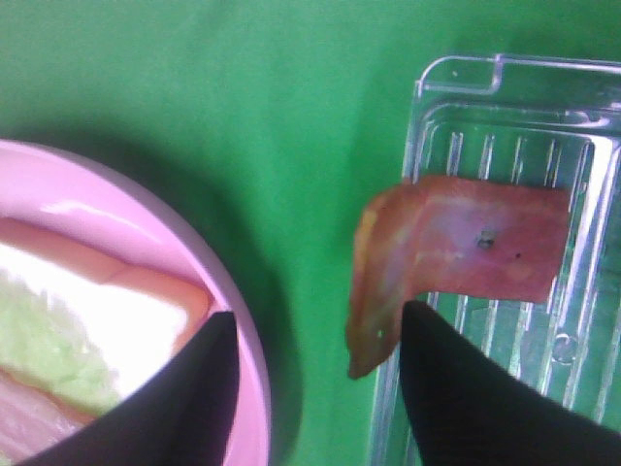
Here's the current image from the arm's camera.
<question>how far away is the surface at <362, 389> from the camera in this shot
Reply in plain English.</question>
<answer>The camera sees the surface at <362, 389> at a depth of 7.9 in.</answer>
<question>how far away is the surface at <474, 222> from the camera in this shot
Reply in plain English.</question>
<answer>The camera sees the surface at <474, 222> at a depth of 7.0 in.</answer>
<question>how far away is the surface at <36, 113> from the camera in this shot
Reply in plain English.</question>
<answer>The camera sees the surface at <36, 113> at a depth of 8.1 in.</answer>
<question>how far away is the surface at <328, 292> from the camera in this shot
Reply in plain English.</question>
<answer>The camera sees the surface at <328, 292> at a depth of 7.7 in.</answer>
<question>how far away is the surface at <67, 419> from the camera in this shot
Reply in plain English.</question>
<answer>The camera sees the surface at <67, 419> at a depth of 7.7 in.</answer>
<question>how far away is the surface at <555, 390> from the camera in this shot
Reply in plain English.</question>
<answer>The camera sees the surface at <555, 390> at a depth of 7.3 in.</answer>
